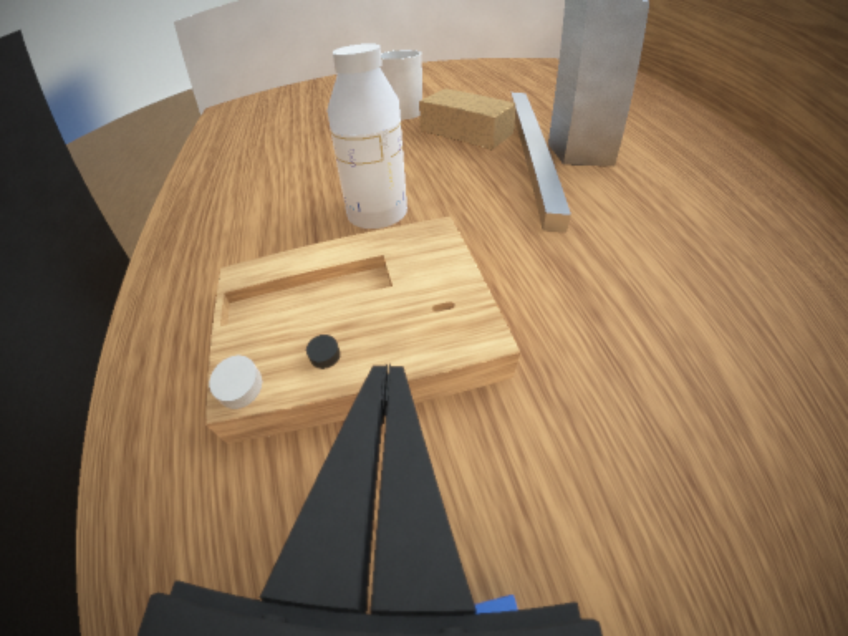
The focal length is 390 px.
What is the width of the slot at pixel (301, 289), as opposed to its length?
1.1 inches

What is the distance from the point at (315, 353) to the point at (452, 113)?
11.7 inches

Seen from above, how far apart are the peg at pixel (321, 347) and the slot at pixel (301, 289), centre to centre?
2.0 inches

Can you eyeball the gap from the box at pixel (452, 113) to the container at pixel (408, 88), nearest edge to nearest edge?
1.1 inches

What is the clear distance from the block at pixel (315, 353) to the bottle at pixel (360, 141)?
1.3 inches

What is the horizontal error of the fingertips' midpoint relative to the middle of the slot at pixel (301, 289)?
3.9 inches

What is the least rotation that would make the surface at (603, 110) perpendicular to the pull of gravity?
90°

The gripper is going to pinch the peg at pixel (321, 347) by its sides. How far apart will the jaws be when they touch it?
0.6 inches

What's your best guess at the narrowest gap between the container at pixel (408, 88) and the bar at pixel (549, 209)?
4.4 inches

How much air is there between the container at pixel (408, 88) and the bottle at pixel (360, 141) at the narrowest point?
6.5 inches

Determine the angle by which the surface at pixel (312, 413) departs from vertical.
0°

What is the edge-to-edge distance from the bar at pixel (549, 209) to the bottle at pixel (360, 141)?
4.1 inches

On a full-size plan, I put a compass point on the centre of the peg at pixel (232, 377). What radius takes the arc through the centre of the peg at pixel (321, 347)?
1.8 inches

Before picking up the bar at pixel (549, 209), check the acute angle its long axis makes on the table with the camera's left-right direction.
85°

